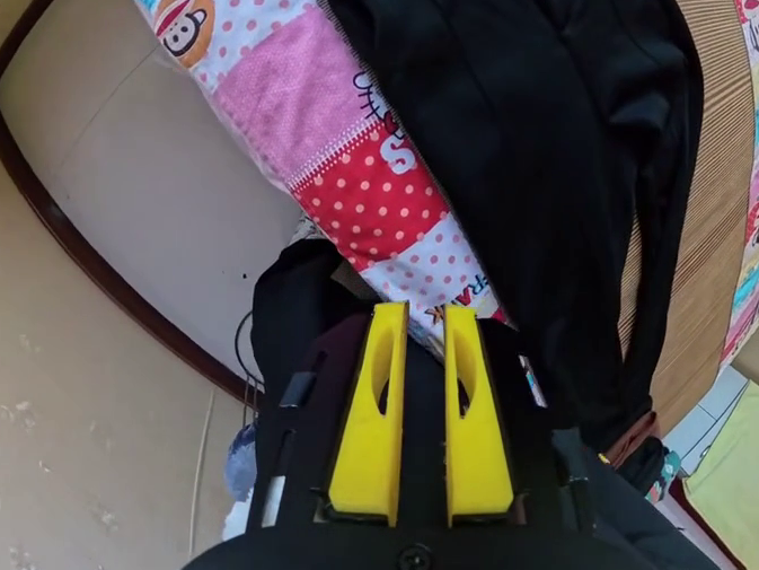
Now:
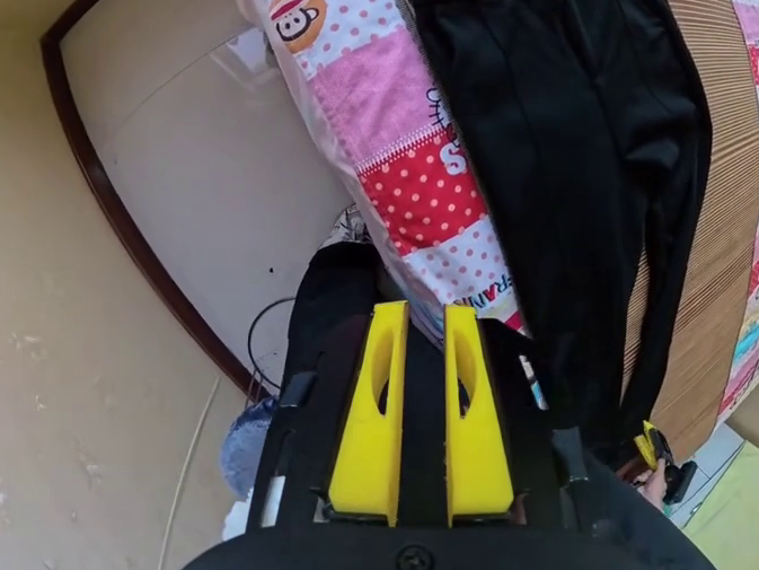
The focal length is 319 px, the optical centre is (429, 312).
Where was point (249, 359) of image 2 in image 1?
[240, 366]
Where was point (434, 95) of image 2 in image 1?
[364, 80]
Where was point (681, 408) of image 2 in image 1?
[682, 364]
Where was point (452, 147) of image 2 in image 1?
[395, 140]
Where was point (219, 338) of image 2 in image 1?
[206, 351]
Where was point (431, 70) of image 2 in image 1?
[354, 51]
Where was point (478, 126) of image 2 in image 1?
[421, 112]
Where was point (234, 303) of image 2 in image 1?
[214, 312]
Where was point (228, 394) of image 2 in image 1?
[225, 407]
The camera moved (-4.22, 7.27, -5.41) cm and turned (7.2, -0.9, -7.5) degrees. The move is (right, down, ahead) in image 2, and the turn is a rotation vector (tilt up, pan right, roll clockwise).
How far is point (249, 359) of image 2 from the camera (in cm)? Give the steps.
Match in image 1: (240, 366)
Lens distortion: too large to triangulate
Depth ≈ 127.9 cm
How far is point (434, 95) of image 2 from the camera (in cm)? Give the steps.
Match in image 1: (364, 80)
Lens distortion: too large to triangulate
Depth ≈ 36.8 cm
